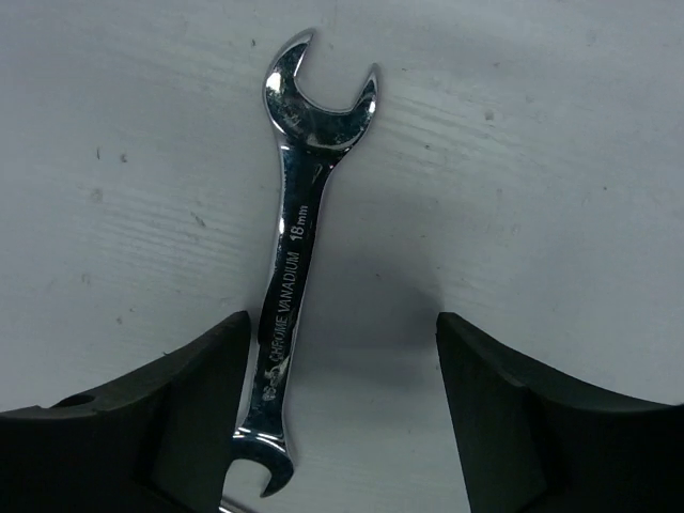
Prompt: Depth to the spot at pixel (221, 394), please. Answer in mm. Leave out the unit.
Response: 117

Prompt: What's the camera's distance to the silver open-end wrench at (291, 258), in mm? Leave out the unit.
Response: 141

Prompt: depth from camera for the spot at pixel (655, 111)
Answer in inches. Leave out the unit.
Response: 5.2

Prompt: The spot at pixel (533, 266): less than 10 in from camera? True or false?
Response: true

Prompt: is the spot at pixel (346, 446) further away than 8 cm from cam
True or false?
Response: true

